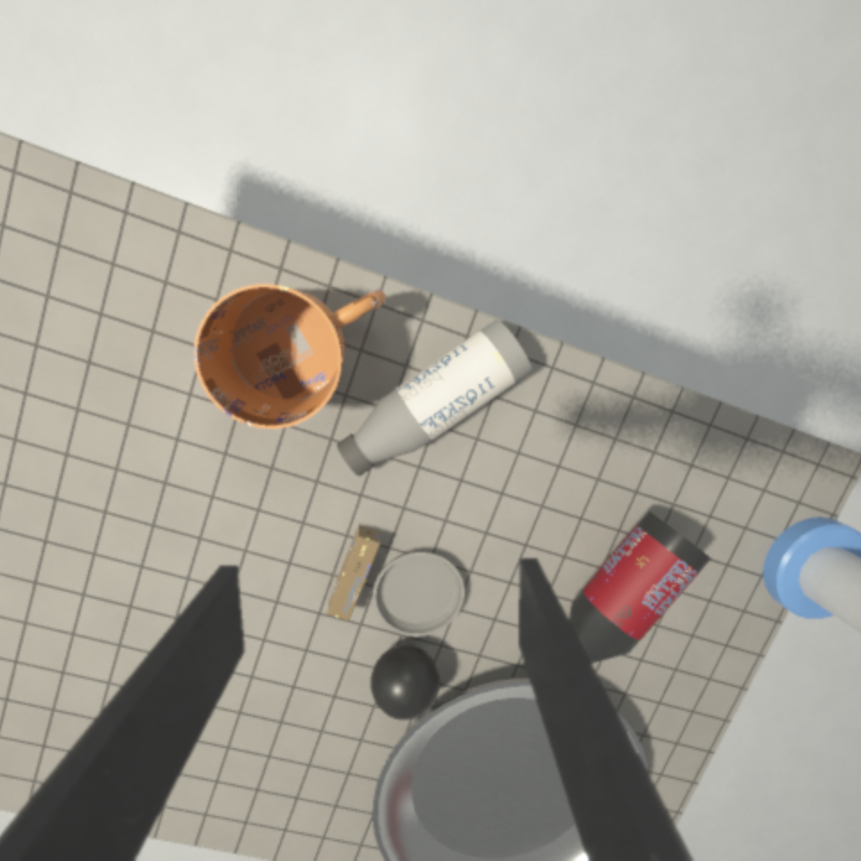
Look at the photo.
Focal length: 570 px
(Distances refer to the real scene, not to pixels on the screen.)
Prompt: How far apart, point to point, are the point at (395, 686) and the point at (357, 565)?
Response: 97mm

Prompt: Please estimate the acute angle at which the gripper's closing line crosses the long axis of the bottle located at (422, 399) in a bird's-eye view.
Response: 33 degrees

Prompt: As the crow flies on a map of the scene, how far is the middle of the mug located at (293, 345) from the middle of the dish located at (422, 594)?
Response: 224mm

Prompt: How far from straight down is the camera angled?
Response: 15 degrees

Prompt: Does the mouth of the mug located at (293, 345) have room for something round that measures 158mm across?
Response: No

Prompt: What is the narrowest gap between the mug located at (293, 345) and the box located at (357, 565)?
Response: 110mm

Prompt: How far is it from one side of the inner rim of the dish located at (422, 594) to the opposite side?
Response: 70mm

